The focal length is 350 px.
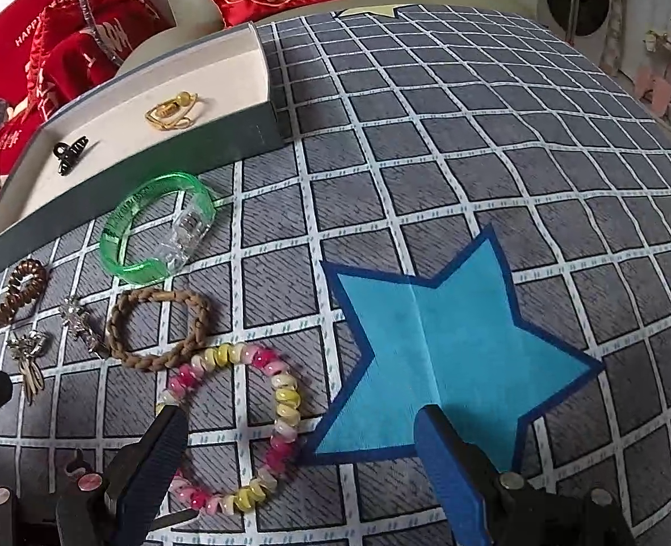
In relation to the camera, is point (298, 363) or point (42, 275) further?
point (42, 275)

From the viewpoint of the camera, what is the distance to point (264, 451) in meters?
0.12

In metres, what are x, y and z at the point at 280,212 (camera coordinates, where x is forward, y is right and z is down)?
(0.179, -0.028, -0.032)

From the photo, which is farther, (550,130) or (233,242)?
(550,130)

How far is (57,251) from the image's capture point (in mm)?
200

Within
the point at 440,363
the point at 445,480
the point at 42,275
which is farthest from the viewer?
the point at 42,275

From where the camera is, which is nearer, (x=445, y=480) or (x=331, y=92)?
(x=445, y=480)

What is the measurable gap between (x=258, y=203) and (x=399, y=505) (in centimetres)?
16.1

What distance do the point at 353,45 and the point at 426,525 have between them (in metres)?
0.37

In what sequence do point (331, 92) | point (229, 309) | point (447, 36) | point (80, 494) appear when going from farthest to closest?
point (447, 36) > point (331, 92) > point (229, 309) > point (80, 494)

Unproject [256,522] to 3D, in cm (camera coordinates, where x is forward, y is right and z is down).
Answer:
(10.4, -2.8, 9.3)

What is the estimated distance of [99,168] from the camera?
240mm

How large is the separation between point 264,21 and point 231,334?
82.0cm

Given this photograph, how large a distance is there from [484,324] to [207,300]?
0.400 ft

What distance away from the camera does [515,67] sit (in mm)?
255

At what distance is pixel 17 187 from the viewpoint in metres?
0.25

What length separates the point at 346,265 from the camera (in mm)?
158

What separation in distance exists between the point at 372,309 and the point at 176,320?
3.60 inches

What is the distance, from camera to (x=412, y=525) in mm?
98

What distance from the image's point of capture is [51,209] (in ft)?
0.61

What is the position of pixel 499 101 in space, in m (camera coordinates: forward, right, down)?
(0.220, 0.124, -0.131)

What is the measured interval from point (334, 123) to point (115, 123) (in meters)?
0.24

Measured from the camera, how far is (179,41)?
2.048 feet
